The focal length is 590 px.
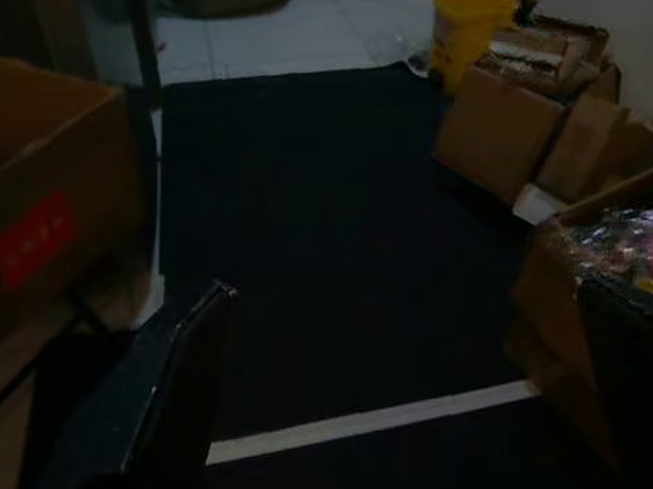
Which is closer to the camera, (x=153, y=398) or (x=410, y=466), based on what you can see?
(x=153, y=398)

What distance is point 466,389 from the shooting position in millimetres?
1025

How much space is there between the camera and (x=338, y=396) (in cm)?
101.6

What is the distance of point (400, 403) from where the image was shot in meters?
1.00

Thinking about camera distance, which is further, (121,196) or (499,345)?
(499,345)

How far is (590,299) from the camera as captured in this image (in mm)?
105

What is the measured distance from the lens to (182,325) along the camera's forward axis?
0.09m

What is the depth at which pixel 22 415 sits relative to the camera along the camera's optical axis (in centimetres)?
99.7

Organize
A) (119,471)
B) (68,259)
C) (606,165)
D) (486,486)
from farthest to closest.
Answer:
1. (606,165)
2. (486,486)
3. (68,259)
4. (119,471)

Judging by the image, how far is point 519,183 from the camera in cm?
127.1

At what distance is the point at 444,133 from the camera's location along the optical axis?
54.92 inches

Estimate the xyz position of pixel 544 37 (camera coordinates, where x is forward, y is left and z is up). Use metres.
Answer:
(1.233, -0.474, 0.449)

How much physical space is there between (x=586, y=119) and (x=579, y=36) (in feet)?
0.88

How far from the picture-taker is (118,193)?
2.366 feet

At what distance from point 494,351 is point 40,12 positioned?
3.027 ft

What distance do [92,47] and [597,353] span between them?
94.4cm

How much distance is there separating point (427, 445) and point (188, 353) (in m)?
0.93

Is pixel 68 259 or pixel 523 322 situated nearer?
pixel 68 259

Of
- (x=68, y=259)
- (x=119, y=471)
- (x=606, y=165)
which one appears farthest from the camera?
(x=606, y=165)

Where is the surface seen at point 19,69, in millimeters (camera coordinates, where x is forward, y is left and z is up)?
(726, 369, 212)

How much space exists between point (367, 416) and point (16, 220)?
2.041 ft

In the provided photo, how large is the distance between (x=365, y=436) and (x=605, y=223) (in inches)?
19.58

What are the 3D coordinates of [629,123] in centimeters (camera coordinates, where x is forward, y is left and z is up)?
(111.0, -59.5, 23.7)
